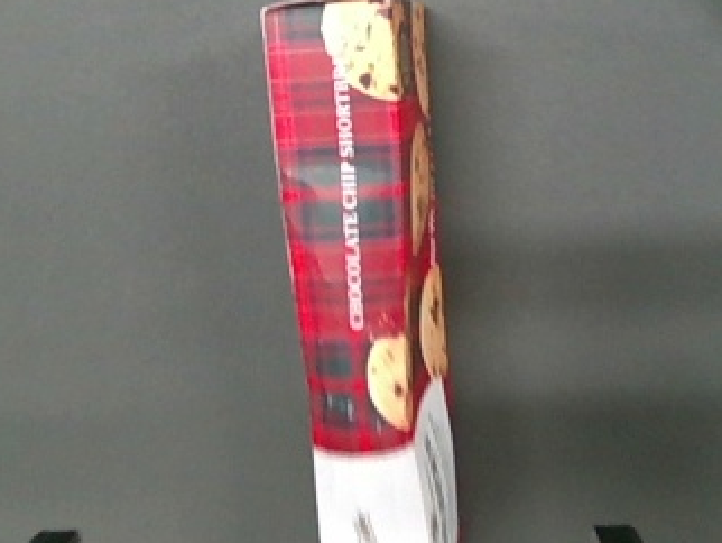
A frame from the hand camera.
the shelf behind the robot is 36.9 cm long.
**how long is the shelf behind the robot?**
the shelf behind the robot is 36.9 cm long.

**Let me know whether the spot at pixel <335, 463> is farther from the camera than 40 centimeters. Write 1 for yes and 0 for no.**
0

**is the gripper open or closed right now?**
it's open, with the two dark fingertips far apart at the bottom corners.

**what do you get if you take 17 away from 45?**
28

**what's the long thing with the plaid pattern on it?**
it's a box of chocolate chip shortbread.

**Report the depth value at the spot at pixel <696, 396>. Answer in a sentence.**
Its depth is about 36.2 centimeters.

**Which is further off, the spot at pixel <285, 77> or the spot at pixel <254, 34>? Answer in a sentence.**
My answer is the spot at pixel <254, 34>.

**Estimate the camera's range to the red cookie box at <371, 355>. Tell me briefly.**
Roughly 27.9 centimeters from the viewpoint.

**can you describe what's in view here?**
a long, narrow red tartan box of chocolate chip shortbread lies on a plain grey surface, with its white end running off the bottom of the picture. the box has pictures of cookies on it, and two dark gripper tips show at the bottom corners.

